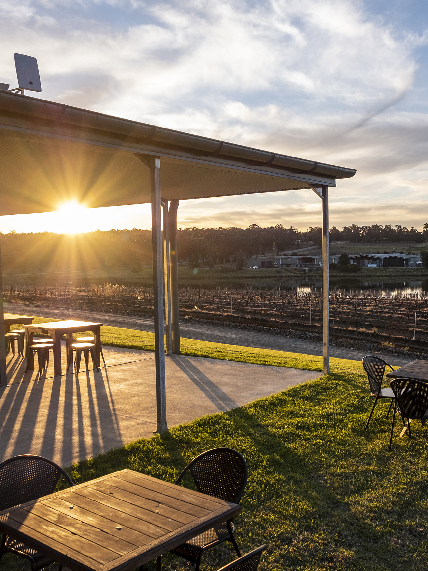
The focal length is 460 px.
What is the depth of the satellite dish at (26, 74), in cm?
423.4
